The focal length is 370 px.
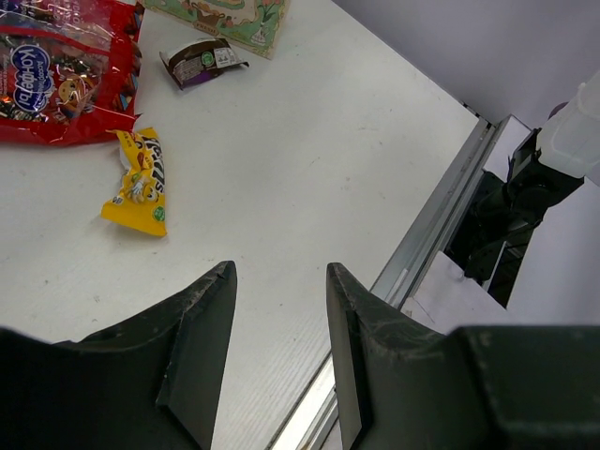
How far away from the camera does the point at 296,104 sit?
1.749 ft

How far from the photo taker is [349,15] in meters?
0.69

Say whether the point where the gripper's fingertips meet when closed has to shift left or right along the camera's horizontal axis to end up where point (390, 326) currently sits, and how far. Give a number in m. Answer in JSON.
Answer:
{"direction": "right", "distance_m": 0.027}

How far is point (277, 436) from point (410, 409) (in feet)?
1.07

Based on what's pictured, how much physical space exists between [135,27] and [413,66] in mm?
484

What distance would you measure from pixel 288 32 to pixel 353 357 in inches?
24.72

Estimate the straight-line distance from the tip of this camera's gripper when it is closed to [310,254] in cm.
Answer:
28.1

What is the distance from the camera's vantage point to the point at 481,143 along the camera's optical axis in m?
0.66

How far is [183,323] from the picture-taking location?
8.6 centimetres

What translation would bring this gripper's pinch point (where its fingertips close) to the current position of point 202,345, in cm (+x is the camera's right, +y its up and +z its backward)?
(-2.0, -1.6, 4.7)

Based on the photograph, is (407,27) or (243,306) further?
(407,27)

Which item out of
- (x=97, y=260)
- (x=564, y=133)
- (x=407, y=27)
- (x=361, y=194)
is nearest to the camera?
(x=97, y=260)

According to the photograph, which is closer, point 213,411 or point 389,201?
point 213,411

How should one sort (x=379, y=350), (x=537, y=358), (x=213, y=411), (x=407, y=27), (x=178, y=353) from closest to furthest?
(x=537, y=358)
(x=379, y=350)
(x=178, y=353)
(x=213, y=411)
(x=407, y=27)

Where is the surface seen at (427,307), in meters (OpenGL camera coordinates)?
(0.163, -0.096, -0.446)

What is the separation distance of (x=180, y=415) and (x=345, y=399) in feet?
0.14

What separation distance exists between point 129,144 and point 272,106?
213mm

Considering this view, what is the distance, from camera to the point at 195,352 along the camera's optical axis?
0.315 ft

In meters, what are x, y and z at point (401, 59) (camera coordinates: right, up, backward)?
(0.202, 0.314, -0.679)

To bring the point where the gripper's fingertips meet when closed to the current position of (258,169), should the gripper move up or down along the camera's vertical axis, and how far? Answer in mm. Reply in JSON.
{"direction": "up", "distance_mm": 90}

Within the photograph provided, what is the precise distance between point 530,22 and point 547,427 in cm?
76.5

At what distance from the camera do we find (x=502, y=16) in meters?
0.61

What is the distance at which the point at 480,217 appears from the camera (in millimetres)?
528

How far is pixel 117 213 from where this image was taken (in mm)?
343

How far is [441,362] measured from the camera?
43 millimetres

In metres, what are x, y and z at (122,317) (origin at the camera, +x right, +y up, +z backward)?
(-0.156, -0.081, -0.334)

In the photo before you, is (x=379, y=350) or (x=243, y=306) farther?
(x=243, y=306)
